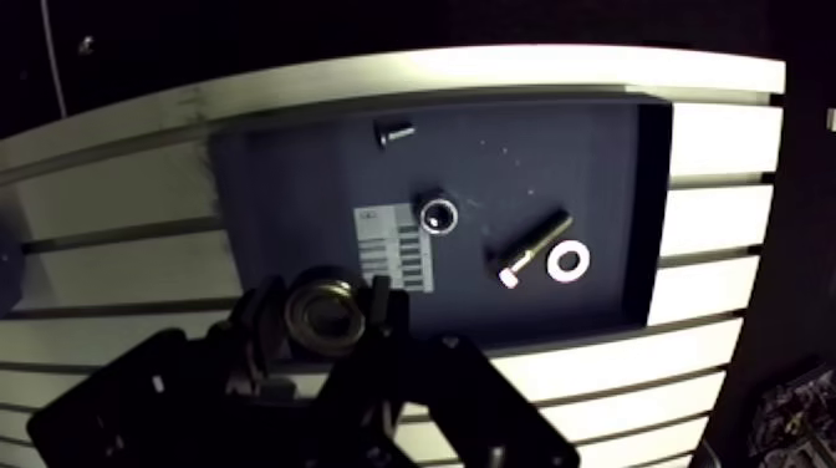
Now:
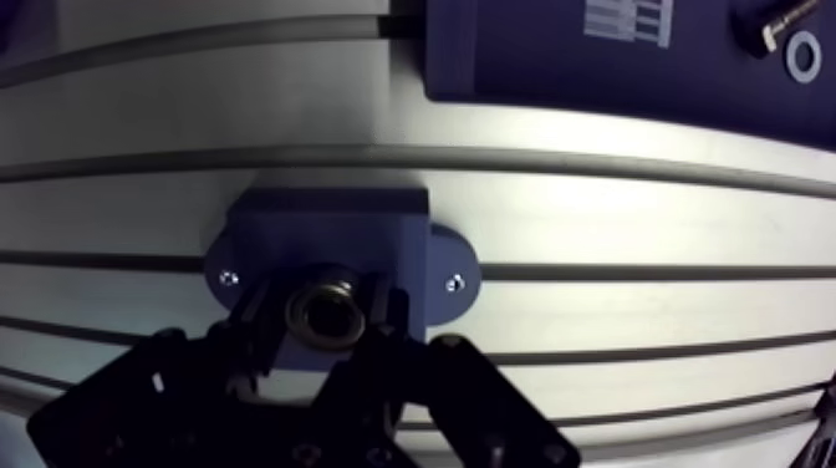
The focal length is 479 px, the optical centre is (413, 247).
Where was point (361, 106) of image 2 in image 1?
hidden
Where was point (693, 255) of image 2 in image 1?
hidden
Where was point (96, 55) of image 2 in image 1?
[83, 307]
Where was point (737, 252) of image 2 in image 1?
[540, 393]
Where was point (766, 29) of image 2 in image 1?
[504, 272]
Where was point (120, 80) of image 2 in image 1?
[102, 326]
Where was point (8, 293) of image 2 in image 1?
hidden
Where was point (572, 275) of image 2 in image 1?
[408, 420]
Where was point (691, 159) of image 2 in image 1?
hidden
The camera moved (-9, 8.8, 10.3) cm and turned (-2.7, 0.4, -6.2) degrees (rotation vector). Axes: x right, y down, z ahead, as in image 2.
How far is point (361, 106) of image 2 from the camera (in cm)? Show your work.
Match in image 1: hidden, so can't triangulate
Depth by eye ≈ 17.2 cm
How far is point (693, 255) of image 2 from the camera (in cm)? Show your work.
Match in image 1: hidden, so can't triangulate
Depth by eye ≈ 19.9 cm
